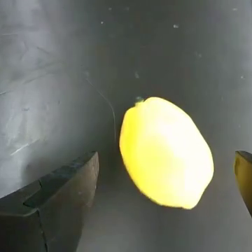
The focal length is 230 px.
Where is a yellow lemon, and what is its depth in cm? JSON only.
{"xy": [165, 162], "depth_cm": 12.6}
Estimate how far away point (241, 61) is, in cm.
19.1
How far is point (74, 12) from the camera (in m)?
0.161
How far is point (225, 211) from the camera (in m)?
0.176
